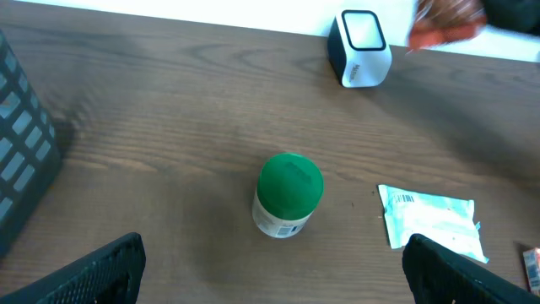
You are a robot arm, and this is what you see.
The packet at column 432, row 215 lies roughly 31.5 cm from the fingertips.
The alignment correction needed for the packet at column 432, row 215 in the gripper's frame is 19.8 cm right and 14.6 cm down.
